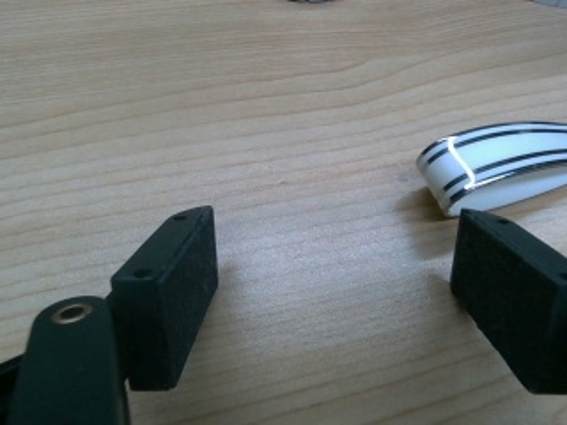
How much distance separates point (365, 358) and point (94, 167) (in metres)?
0.10

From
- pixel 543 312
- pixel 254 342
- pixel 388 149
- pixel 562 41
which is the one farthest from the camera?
pixel 562 41

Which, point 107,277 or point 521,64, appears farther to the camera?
point 521,64

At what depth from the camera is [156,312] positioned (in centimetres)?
6.5

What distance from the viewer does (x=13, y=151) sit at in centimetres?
13.3

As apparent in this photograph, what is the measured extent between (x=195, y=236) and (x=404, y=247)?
6.2 cm

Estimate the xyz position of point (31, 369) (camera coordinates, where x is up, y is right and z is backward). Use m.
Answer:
(-0.021, -0.033, -0.052)

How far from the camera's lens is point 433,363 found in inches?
3.73

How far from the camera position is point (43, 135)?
136mm

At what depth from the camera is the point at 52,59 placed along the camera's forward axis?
0.16m

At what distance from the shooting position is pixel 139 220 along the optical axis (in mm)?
118

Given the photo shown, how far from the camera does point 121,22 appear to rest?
16.6 centimetres

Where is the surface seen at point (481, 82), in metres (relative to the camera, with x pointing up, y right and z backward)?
(0.050, 0.075, -0.143)

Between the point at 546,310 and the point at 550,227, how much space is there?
6.3 centimetres

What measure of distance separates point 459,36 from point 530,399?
0.450ft

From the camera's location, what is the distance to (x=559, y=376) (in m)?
0.06

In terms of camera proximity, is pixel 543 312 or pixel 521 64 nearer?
pixel 543 312
